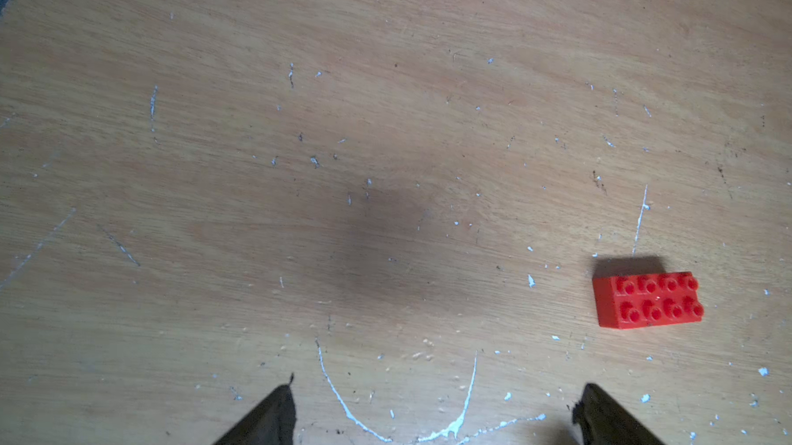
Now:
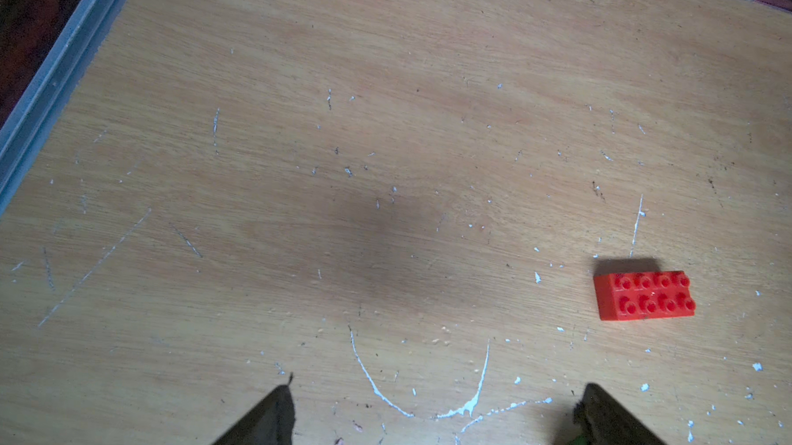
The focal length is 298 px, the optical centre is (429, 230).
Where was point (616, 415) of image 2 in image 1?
on the gripper
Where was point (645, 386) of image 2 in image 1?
[645, 397]
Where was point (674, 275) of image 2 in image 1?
[681, 277]
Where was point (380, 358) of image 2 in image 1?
[353, 376]
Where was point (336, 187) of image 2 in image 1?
[300, 180]
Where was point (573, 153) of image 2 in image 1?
[571, 139]
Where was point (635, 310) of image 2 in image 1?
[639, 317]
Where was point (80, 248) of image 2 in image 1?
out of view
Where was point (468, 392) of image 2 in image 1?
[453, 411]
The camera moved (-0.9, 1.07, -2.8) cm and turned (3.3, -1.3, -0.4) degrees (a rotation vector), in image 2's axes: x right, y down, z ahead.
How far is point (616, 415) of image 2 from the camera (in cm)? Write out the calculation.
Match in image 1: it moves with the camera, so can't triangulate
Estimated depth: about 8.0 cm
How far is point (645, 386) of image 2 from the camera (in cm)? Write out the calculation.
Match in image 1: (645, 397)
Lens distortion: small, but non-square pixels can throw off triangulation
Estimated depth: about 22.2 cm
